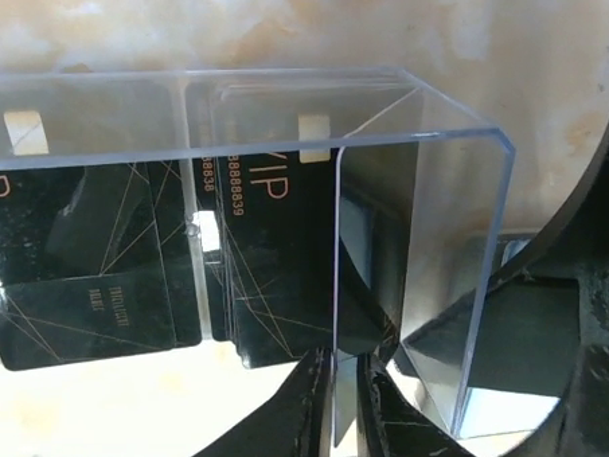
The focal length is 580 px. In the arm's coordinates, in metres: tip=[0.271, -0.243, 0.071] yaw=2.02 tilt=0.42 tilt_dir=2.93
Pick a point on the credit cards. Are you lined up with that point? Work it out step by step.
Credit cards: pixel (84, 266)
Spot straight below the gripper: (295, 264)
Offset right in the image ~ -0.060 m
Offset up in the image ~ 0.020 m
Image right, in the arm's axes = (cos(yaw), sin(yaw)) = (cos(2.02), sin(2.02)) = (-0.434, 0.901)
Image up, in the arm's axes = (-sin(yaw), cos(yaw)) = (-0.901, -0.434)
Move = offset right * image right + offset up * image up = -0.060 * (-0.434, 0.901) + 0.020 * (-0.901, -0.434) = (0.008, -0.063) m
Goal = tip + move = (0.271, -0.243) + (0.008, -0.063) = (0.279, -0.306) m
Distance to move = sqrt(0.008**2 + (-0.063)**2) = 0.064 m
Lined up (within 0.02 m)? 0.064 >= 0.02, so no
